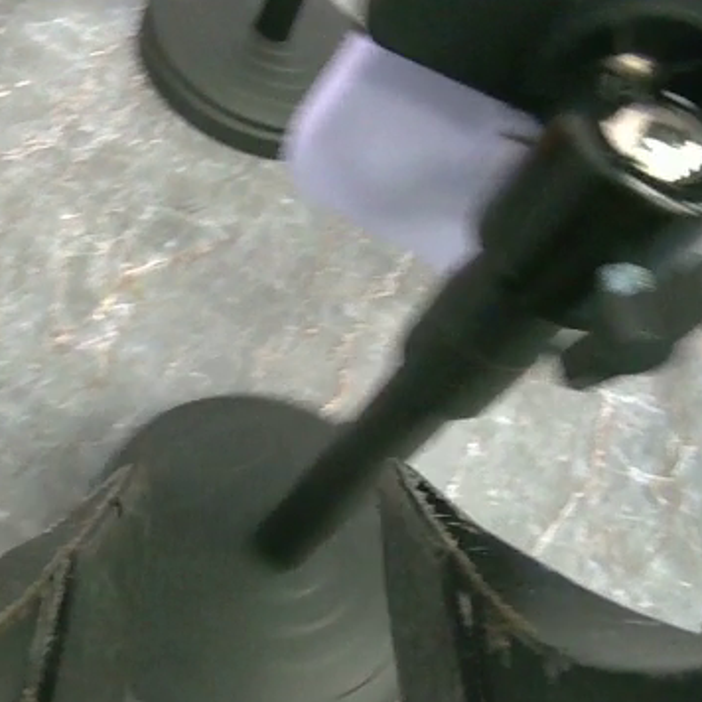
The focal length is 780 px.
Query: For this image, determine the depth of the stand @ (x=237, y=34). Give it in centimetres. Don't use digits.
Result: Thirty-three centimetres
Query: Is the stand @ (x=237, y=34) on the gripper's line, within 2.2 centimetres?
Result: No
